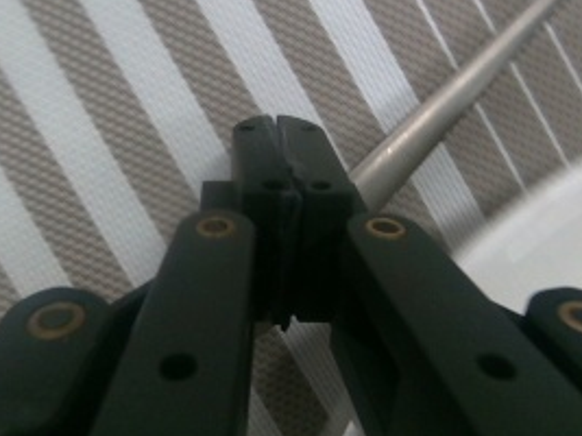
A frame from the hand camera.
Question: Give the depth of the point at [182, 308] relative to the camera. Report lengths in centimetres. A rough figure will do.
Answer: The z-distance from the camera to the point at [182, 308] is 6 centimetres.

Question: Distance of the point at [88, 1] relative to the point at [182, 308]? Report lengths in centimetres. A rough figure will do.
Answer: The estimated distance from the point at [88, 1] to the point at [182, 308] is 8 centimetres.

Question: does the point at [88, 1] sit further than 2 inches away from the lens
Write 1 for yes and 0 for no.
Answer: 1

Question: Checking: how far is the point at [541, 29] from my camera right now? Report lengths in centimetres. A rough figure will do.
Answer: The estimated depth of the point at [541, 29] from the camera is 12 centimetres.

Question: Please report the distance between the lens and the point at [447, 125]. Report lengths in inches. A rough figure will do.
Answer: From where the picture was taken, the point at [447, 125] is about 5 inches away.

